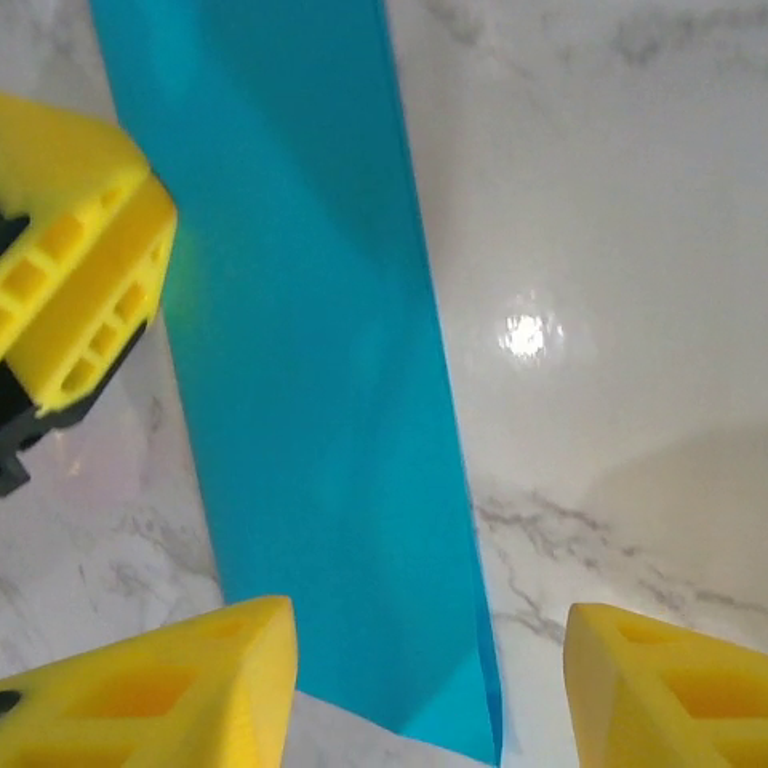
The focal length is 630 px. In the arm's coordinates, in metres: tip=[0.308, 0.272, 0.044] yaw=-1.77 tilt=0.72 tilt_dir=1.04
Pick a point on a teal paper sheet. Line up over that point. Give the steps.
Teal paper sheet: pixel (260, 104)
Spot straight below the gripper: (539, 557)
Offset right in the picture ~ -0.070 m
Offset up in the picture ~ 0.087 m
Picture right, in the arm's axes = (cos(yaw), sin(yaw)) = (cos(-1.77), sin(-1.77)) = (-0.198, -0.980)
Picture up, in the arm's axes = (-sin(yaw), cos(yaw)) = (0.980, -0.198)
Move = offset right * picture right + offset up * picture up = -0.070 * (-0.198, -0.980) + 0.087 * (0.980, -0.198) = (0.099, 0.051) m
Target = tip + move = (0.308, 0.272) + (0.099, 0.051) = (0.407, 0.323) m
Length of the move = sqrt(0.099**2 + 0.051**2) = 0.111 m
Lined up to begin with (within 0.02 m)? 0.111 >= 0.02, so no
